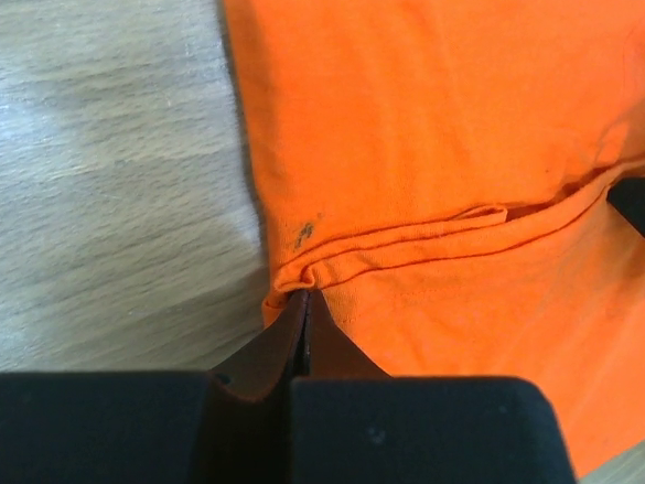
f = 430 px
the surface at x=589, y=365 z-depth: 23 cm.
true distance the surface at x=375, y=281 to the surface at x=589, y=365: 15 cm.
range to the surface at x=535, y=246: 18 cm.
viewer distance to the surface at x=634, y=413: 26 cm.
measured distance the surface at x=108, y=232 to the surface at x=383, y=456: 12 cm.
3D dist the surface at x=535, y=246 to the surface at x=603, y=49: 9 cm.
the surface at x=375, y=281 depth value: 16 cm.
